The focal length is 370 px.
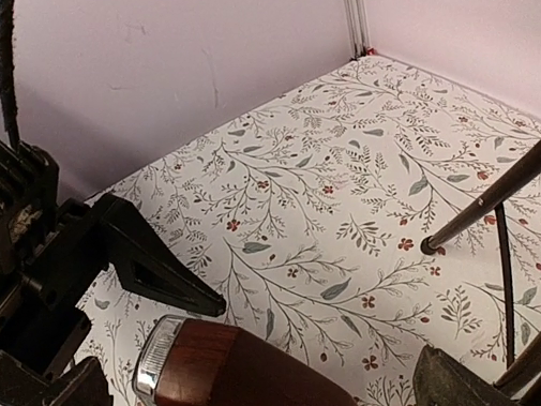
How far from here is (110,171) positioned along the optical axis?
0.651 metres

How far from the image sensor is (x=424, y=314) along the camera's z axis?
12.19 inches

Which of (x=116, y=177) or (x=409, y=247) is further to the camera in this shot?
(x=116, y=177)

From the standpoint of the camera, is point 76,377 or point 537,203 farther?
point 537,203

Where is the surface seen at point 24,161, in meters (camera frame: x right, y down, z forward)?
(-0.077, -0.013, 0.096)

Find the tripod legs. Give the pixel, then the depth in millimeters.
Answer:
(521,175), 160 millimeters

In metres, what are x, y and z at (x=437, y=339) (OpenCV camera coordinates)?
(0.150, 0.122, 0.289)

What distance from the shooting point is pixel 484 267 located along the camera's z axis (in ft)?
1.060

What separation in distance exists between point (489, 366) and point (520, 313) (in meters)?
0.064

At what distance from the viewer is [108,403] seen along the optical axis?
0.310 feet

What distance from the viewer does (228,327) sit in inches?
5.17

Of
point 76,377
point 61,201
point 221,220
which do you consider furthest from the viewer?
point 61,201

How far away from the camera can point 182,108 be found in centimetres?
66.3

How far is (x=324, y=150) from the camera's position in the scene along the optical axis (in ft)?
1.695

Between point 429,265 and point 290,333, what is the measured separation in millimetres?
154

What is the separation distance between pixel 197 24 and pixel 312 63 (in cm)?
27.6

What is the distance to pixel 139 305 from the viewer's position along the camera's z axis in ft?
1.284

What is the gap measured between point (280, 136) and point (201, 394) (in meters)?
0.487
